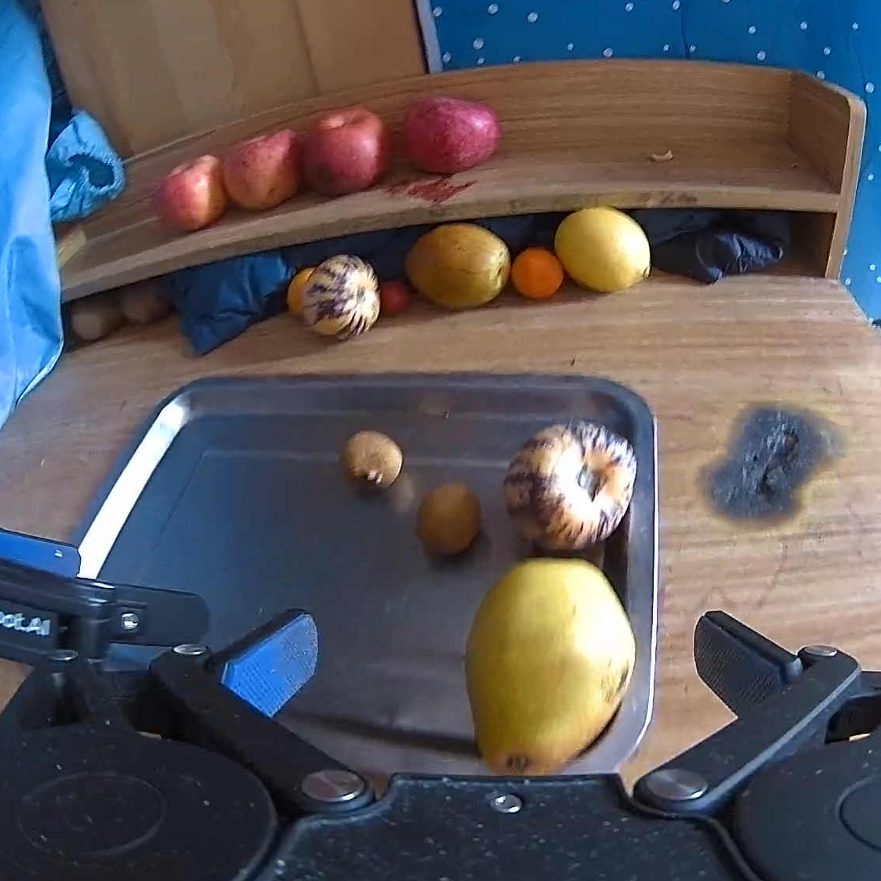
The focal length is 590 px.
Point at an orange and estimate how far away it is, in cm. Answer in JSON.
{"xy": [535, 269], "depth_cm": 36.0}
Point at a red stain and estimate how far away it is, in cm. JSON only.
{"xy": [435, 191], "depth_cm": 36.6}
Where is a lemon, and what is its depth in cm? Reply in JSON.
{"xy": [600, 244], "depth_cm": 34.5}
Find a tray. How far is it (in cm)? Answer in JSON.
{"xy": [230, 502], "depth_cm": 29.0}
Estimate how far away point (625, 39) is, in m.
0.347
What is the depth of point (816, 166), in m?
0.341
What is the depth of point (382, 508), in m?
0.276
